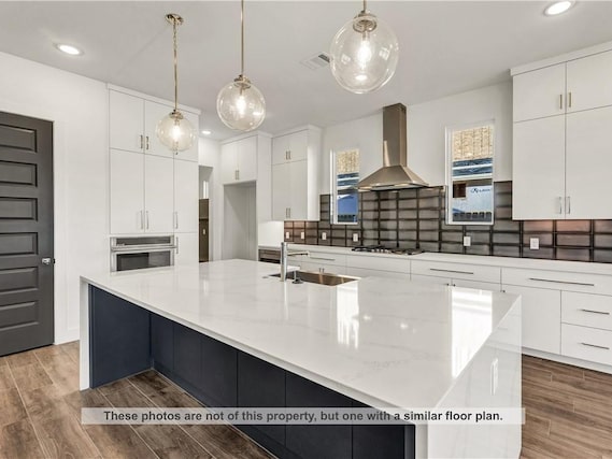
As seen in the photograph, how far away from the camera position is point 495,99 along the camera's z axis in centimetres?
351

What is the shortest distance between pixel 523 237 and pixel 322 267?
2329 millimetres

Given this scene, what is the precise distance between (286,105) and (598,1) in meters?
2.93

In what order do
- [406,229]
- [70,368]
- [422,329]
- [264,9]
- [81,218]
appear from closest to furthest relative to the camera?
[422,329] < [264,9] < [70,368] < [81,218] < [406,229]

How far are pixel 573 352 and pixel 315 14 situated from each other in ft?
11.2

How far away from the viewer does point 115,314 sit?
2433 mm

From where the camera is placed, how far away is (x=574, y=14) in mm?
2299

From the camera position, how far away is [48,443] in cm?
176

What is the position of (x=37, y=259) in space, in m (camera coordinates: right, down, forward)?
(-2.57, 0.29, 3.04)

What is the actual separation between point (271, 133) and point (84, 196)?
2953mm

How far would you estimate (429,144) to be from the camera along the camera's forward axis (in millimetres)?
4022

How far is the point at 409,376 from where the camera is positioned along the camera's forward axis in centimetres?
84

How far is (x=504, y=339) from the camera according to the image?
1335mm

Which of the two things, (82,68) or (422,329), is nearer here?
(422,329)

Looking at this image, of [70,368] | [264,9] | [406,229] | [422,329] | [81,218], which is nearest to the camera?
[422,329]

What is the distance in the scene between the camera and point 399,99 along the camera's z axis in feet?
12.9

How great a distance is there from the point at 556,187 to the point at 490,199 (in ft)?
2.27

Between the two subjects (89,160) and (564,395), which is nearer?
(564,395)

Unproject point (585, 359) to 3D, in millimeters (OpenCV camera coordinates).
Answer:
(2325, 1083, 2720)

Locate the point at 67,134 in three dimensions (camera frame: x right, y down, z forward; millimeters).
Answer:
(-2397, -949, 3200)

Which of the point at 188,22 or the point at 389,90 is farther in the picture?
the point at 389,90

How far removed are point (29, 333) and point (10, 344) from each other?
0.15 meters

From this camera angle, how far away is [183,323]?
135 centimetres
